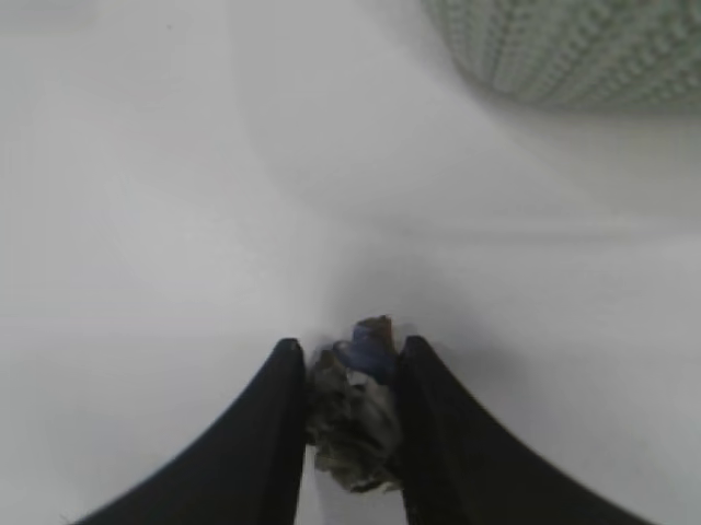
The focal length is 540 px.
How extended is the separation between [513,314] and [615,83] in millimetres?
56

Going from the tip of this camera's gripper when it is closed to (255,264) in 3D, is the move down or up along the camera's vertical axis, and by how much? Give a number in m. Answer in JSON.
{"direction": "up", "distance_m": 0.020}

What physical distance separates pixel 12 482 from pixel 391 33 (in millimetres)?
148

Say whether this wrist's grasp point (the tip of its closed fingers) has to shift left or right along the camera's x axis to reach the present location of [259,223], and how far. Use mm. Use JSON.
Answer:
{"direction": "left", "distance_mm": 22}

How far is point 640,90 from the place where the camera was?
93mm

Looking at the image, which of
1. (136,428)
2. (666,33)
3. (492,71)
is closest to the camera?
(666,33)

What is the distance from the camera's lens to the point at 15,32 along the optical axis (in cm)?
15.0

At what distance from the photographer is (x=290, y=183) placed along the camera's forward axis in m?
0.135

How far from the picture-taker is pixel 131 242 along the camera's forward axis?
139mm

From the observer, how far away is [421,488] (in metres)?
0.093

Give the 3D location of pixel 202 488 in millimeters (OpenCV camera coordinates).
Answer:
(-19, 31, 67)

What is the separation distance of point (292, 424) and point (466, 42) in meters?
0.078

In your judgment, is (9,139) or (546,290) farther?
(9,139)

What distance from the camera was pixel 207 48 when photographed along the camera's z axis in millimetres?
142

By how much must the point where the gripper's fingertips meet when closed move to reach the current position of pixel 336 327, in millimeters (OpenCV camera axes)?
(-3, -5, 8)

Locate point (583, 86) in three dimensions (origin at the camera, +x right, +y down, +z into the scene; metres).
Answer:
(0.040, -0.027, 0.095)

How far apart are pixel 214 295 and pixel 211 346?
1.2cm

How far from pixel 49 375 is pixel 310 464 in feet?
0.229

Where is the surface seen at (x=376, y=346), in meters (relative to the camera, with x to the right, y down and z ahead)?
(0.005, 0.023, 0.116)

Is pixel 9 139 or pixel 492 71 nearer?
pixel 492 71

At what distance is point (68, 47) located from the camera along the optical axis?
0.148m

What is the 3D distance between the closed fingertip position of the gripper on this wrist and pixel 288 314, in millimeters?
19

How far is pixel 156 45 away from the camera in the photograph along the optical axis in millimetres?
144

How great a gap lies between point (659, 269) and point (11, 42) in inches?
6.98

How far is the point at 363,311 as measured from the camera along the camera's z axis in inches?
5.09

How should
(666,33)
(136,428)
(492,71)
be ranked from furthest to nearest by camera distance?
(136,428) → (492,71) → (666,33)
